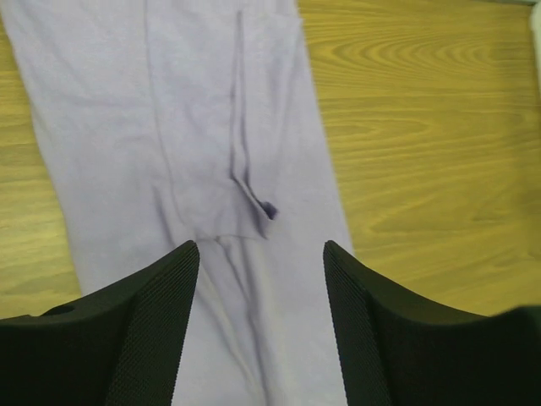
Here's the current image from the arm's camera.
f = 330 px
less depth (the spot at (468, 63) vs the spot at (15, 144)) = the spot at (15, 144)
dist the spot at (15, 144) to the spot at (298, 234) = 22.0 centimeters
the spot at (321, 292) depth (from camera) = 29.7 centimeters
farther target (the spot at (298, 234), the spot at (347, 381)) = the spot at (298, 234)
